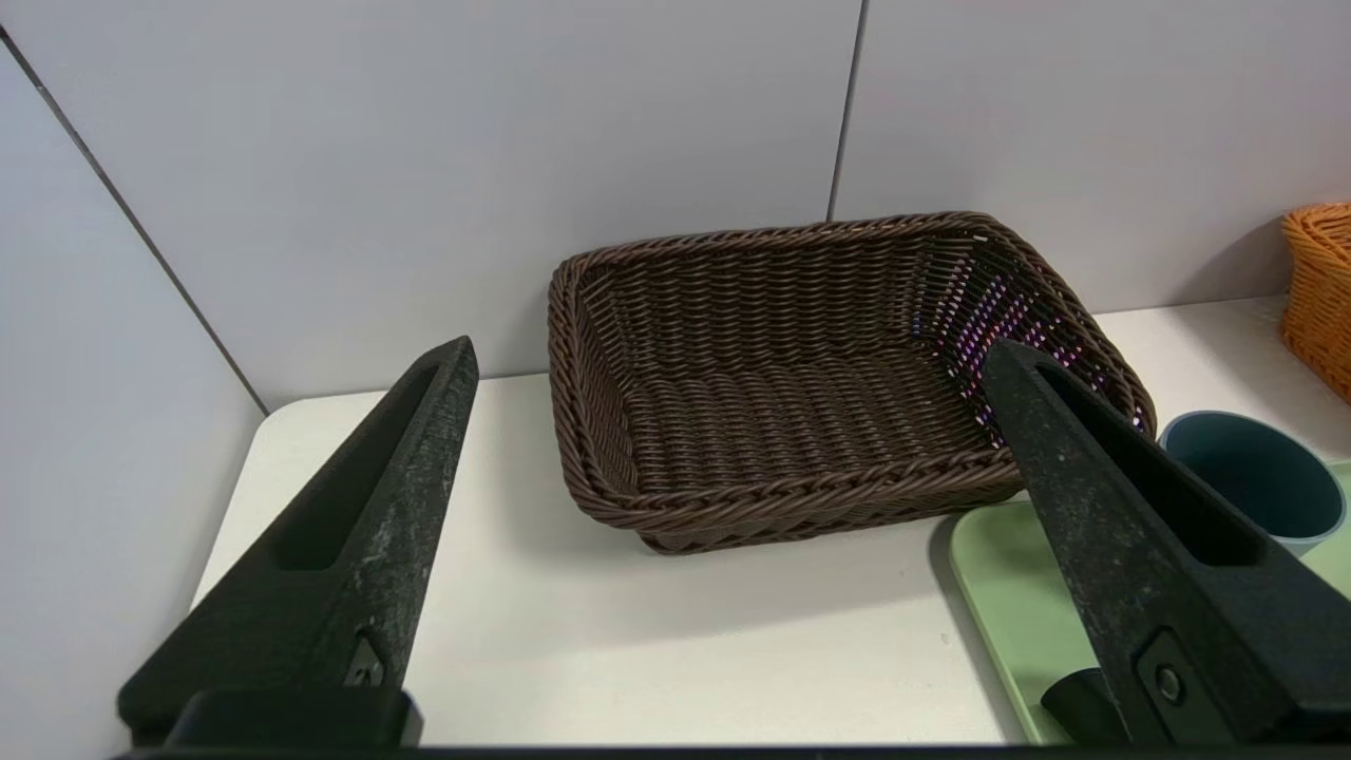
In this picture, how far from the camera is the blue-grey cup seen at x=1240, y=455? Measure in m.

0.329 m

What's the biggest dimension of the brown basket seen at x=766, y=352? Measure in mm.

298 mm

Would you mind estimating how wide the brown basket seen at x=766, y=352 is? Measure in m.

0.189 m

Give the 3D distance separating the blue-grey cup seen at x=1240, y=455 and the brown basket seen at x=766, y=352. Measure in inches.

10.4 in

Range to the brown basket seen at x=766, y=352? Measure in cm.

47.8 cm

